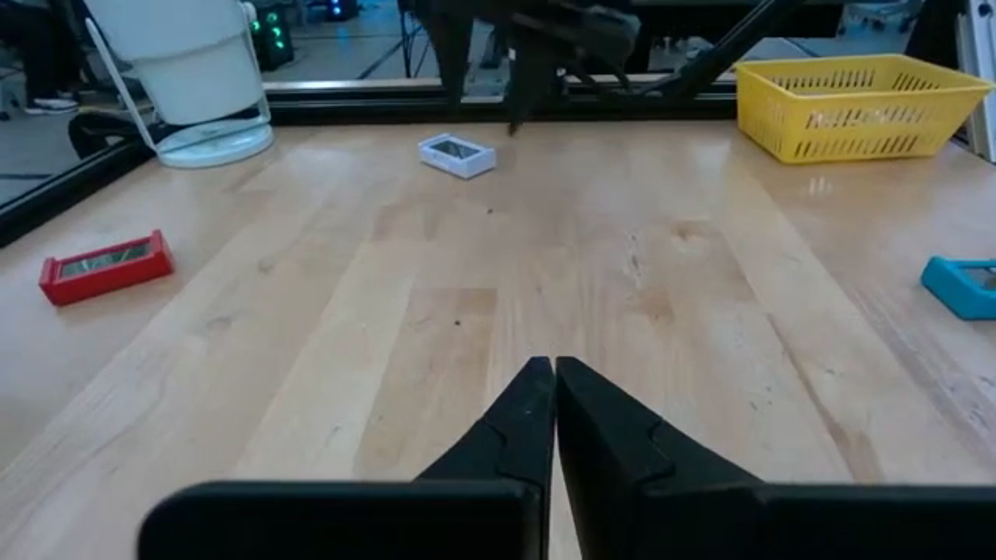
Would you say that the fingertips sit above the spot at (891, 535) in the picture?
yes
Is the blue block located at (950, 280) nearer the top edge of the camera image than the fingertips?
yes
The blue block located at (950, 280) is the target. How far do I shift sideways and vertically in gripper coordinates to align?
21.5cm to the right, 2.8cm down
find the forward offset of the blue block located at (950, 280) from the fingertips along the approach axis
14.2cm
